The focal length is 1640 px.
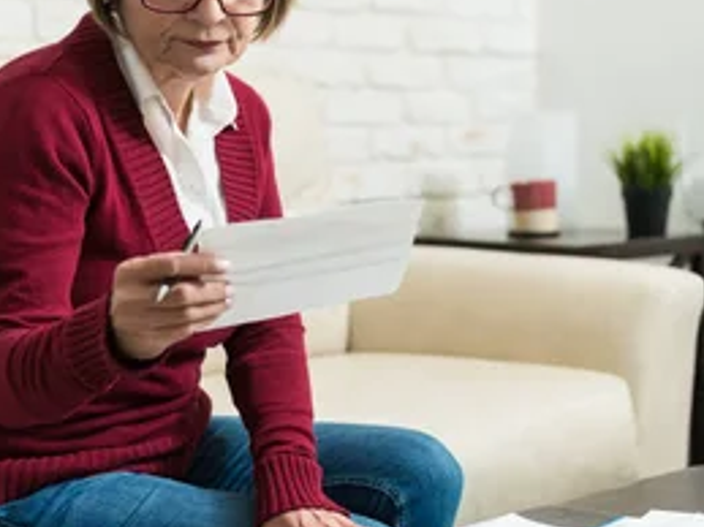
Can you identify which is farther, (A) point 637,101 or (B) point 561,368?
(A) point 637,101

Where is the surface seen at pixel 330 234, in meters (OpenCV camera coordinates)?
(-0.02, -0.02, 1.36)

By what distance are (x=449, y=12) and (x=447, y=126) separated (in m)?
0.23

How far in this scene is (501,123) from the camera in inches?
138

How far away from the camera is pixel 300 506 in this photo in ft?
4.84

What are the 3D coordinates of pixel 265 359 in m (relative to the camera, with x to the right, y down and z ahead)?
(-0.09, 0.10, 1.65)

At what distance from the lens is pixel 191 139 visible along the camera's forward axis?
63.8 inches

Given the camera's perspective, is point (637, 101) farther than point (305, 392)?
Yes

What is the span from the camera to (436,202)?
3.27 m

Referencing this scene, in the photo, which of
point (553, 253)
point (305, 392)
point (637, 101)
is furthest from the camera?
point (637, 101)

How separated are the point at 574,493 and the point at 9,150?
106 centimetres

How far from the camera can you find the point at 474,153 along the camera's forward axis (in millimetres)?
3423

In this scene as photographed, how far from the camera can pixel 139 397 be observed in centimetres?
158

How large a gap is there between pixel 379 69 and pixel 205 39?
1710 millimetres

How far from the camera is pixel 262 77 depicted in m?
2.72

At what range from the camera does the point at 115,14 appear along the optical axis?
61.6 inches

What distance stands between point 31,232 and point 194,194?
0.68 feet

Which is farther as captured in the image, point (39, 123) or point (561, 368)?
point (561, 368)

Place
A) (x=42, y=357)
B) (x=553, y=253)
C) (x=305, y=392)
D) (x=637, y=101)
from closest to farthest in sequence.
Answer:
(x=42, y=357), (x=305, y=392), (x=553, y=253), (x=637, y=101)

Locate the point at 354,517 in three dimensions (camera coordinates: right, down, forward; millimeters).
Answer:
(3, 245, 1595)

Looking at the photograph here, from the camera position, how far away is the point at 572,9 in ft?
11.6

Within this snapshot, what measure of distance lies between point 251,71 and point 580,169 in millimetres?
1060

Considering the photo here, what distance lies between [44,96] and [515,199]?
5.62 ft
